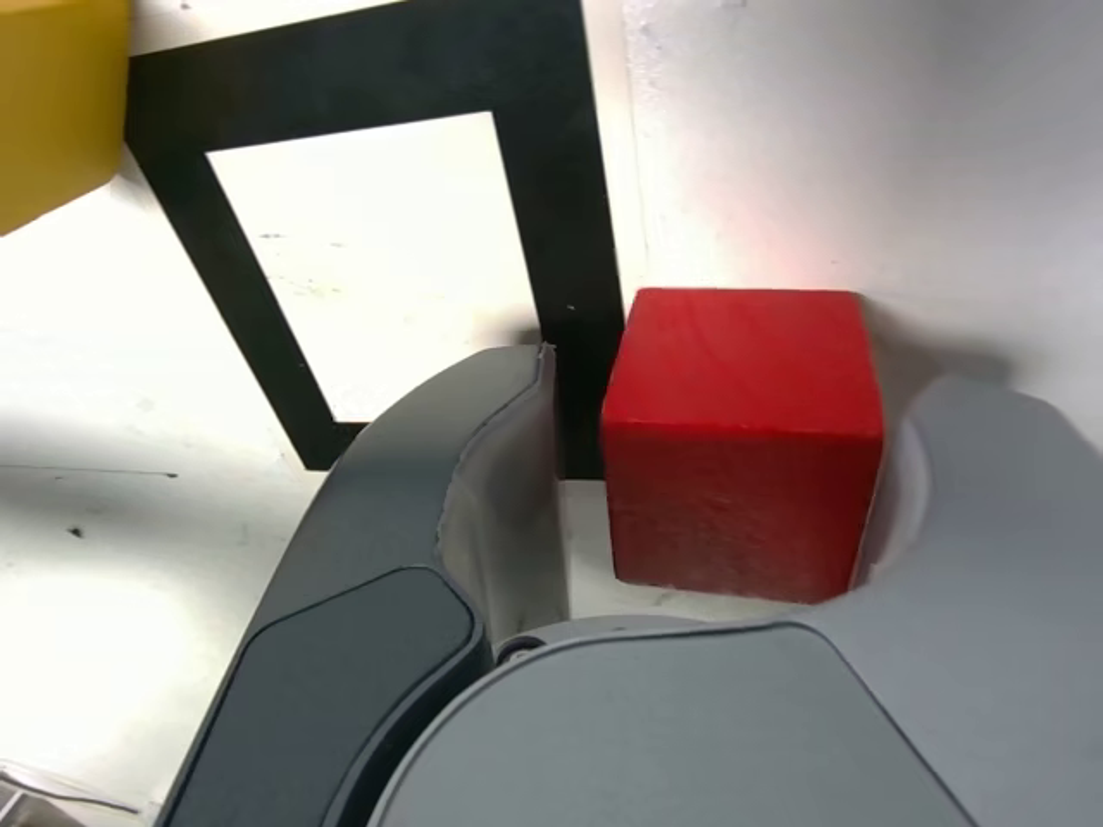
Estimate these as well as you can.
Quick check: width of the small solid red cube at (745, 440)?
3.9 centimeters
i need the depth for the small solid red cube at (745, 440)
9.5 centimeters
